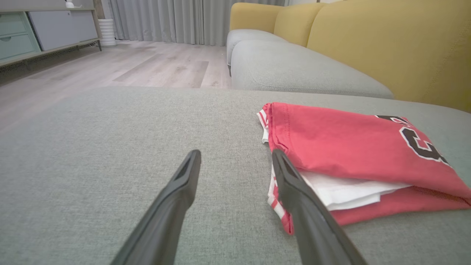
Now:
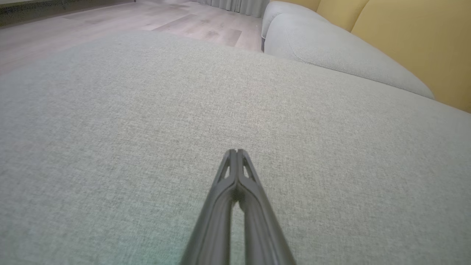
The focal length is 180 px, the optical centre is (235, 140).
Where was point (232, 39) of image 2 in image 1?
[201, 70]
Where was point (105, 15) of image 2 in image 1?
[71, 69]
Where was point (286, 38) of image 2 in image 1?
[246, 65]
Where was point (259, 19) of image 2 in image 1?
[224, 47]
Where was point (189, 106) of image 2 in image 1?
[134, 174]
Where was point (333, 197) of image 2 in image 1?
[287, 248]
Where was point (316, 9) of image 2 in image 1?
[273, 31]
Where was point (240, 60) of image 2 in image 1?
[193, 105]
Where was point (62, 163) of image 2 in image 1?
out of view
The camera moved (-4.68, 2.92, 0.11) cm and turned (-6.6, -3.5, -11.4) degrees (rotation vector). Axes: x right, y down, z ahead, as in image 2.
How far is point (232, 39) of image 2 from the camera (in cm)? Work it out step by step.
In image 1: (201, 70)
Lens distortion: small
Corrected for the turn = (201, 70) rotated by (6.6, 3.5, 11.4) degrees = (228, 41)
Parallax in x = 228 − 232 = -4 px, too small to triangulate
Estimated depth ≈ 175.0 cm
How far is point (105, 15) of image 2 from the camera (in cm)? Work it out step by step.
In image 1: (71, 69)
Lens distortion: too large to triangulate
Estimated depth ≈ 159.9 cm
